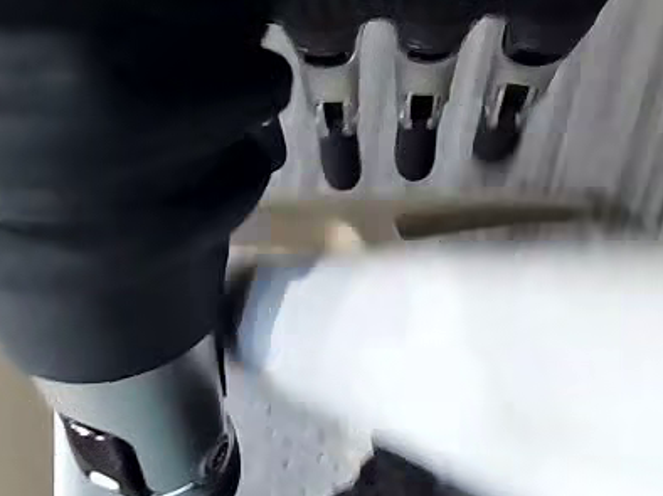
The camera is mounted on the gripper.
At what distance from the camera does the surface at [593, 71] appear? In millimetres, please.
About 578 mm
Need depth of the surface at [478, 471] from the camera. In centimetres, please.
About 11 cm
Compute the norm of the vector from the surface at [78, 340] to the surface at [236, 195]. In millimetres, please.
About 33 mm
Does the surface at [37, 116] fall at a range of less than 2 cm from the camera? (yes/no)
No
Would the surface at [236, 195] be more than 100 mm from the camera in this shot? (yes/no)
No
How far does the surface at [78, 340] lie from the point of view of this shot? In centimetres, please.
About 8 cm
